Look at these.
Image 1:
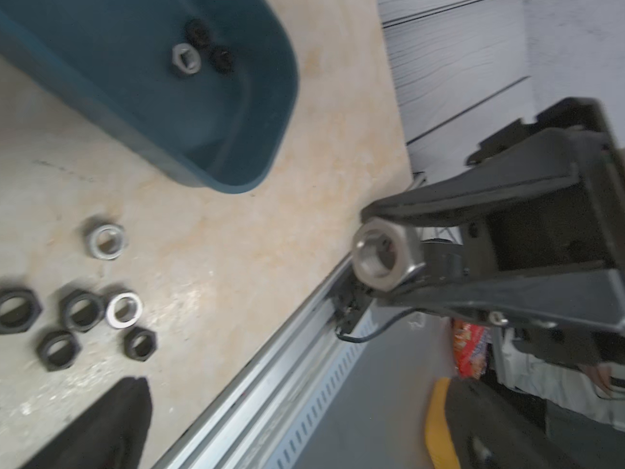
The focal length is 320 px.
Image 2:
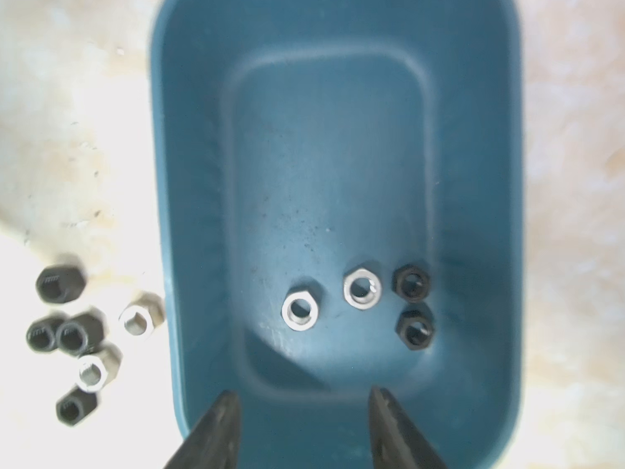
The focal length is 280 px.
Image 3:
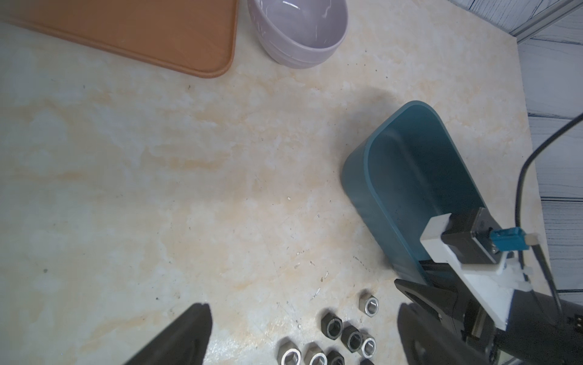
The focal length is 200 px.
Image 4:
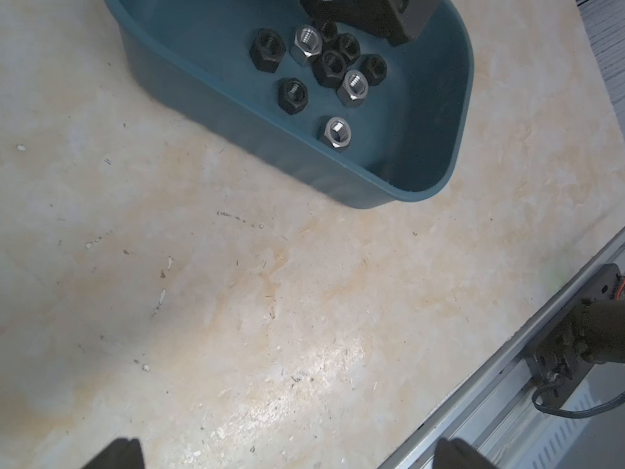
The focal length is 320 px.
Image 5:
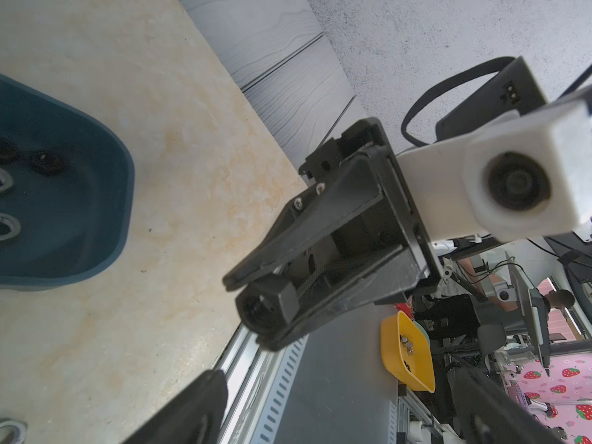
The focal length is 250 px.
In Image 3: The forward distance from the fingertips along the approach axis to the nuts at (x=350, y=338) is 0.094 m.
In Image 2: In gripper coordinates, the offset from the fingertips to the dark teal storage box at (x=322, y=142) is 0.009 m right, 0.056 m up and 0.132 m forward.
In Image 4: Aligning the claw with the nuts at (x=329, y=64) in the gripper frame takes 0.043 m right and 0.110 m up.
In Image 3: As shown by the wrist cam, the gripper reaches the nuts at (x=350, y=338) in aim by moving down.
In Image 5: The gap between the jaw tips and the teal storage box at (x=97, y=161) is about 0.327 m.
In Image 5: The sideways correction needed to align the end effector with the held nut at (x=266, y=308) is 0.025 m left.
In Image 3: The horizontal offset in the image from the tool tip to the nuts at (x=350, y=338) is 0.067 m right.
